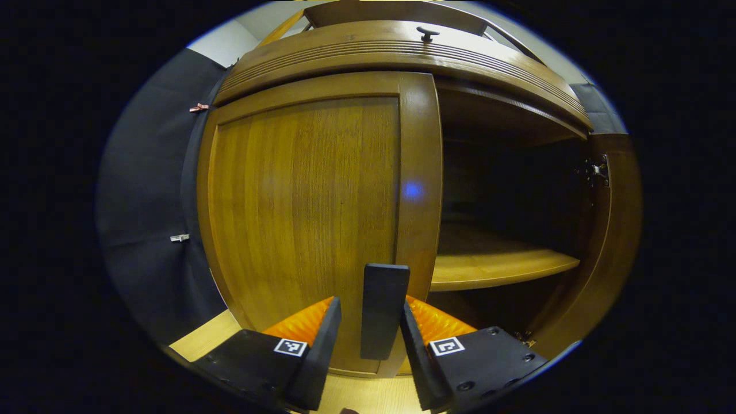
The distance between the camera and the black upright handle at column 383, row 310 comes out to 0.12 meters.
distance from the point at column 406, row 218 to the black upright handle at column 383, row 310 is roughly 0.08 meters
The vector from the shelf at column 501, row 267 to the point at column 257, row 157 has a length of 0.31 meters.
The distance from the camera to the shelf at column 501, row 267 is 0.17 meters.
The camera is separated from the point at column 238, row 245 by 0.18 meters.
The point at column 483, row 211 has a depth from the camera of 0.48 meters.
